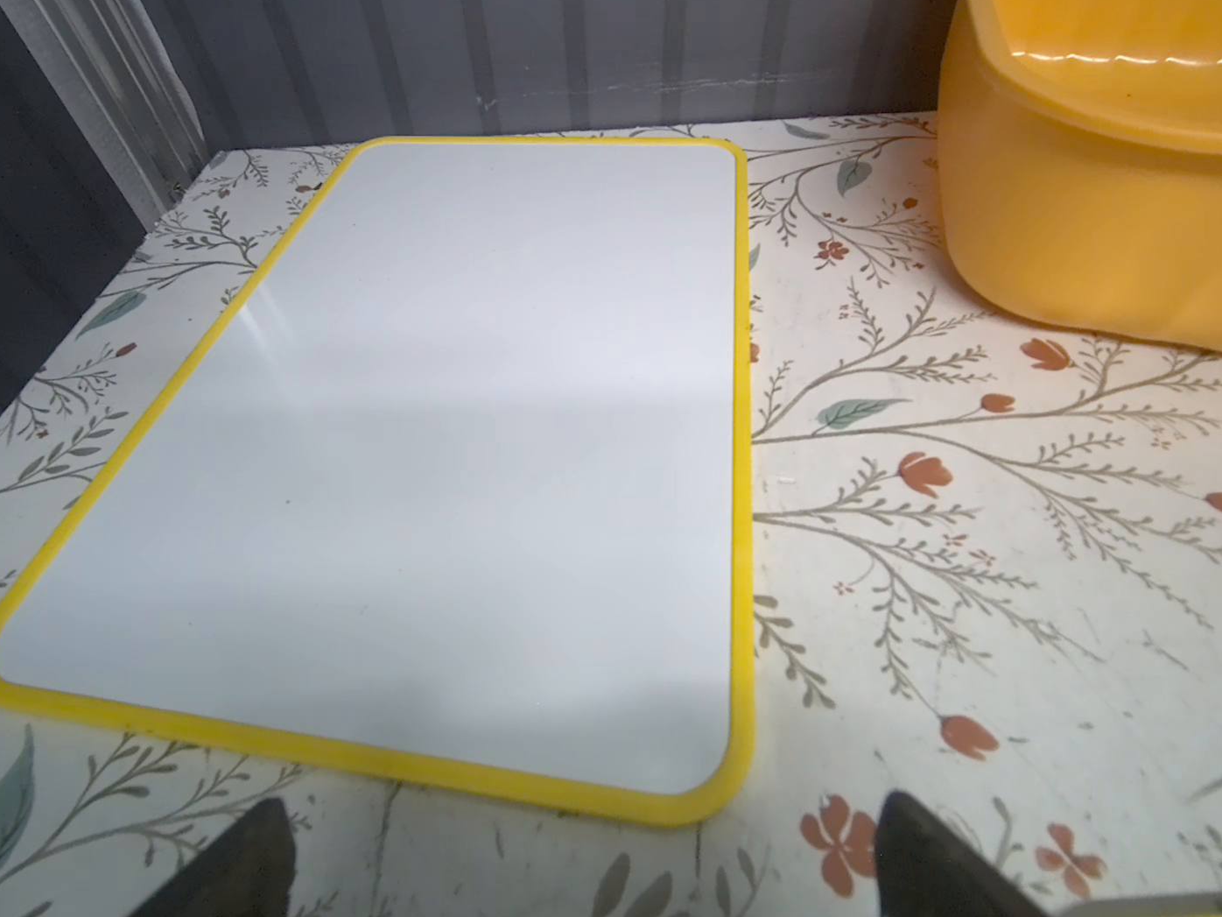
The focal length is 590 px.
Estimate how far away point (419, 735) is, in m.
0.145
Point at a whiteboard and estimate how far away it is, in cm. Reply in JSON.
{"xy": [401, 544], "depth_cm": 17.6}
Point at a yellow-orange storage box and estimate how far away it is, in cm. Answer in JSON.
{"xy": [1177, 153], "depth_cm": 15.3}
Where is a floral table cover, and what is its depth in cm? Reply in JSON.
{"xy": [1090, 559], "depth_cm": 16.0}
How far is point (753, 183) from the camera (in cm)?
28.3
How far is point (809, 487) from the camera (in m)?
0.180
